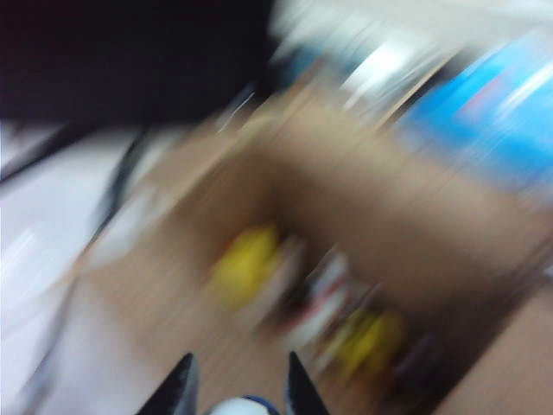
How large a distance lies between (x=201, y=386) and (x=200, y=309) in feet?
0.220

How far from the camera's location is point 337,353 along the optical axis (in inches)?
10.73

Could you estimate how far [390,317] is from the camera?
0.285 meters

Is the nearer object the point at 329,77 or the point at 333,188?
the point at 333,188

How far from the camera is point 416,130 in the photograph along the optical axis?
28.0 centimetres

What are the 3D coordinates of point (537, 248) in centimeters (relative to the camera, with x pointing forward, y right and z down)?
(20.2, 13.1, 2.2)

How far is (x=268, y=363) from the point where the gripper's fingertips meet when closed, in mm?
240

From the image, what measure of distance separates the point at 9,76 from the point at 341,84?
0.346m

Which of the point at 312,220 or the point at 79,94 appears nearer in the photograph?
the point at 312,220

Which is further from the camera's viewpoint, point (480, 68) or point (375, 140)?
point (480, 68)

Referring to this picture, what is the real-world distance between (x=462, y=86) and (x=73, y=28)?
1.110 ft

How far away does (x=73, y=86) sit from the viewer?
15.93 inches

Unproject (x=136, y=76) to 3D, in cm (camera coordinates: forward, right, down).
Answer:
(39.5, -14.4, -13.0)

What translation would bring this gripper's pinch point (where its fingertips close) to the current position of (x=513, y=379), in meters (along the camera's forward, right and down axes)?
(0.072, 0.108, 0.037)

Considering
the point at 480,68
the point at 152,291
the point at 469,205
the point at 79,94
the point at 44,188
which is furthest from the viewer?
the point at 44,188

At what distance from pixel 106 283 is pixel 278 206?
0.608 feet

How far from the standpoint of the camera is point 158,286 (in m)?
0.371

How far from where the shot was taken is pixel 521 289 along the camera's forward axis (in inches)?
7.48

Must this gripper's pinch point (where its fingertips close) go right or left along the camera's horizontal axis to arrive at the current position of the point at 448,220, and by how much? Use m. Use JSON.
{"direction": "right", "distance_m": 0.103}

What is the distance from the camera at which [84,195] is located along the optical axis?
453 millimetres

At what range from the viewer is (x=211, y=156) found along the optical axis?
278 mm

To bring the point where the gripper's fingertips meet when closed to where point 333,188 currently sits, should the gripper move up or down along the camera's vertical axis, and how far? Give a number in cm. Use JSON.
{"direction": "up", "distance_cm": 5.0}

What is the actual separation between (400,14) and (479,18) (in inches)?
3.80

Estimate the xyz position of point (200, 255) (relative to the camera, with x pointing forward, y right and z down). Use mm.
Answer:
(294, -61, 37)

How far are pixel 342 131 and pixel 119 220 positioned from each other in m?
0.272

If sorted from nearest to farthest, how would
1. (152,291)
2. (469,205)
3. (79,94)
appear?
(469,205) < (152,291) < (79,94)

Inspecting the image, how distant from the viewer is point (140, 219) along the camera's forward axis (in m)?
0.429
